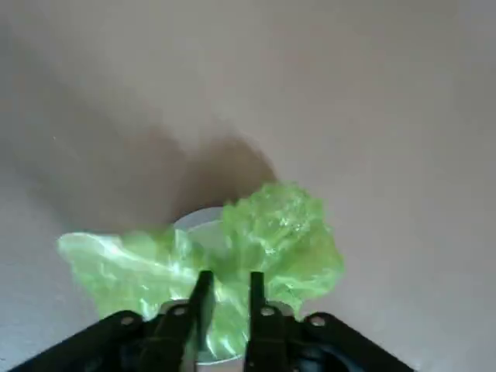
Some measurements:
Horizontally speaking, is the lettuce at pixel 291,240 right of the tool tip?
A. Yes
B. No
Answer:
A
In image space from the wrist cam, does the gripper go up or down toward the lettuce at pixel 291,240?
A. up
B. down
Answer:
A
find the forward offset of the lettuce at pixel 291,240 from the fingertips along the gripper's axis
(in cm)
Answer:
1.5 cm
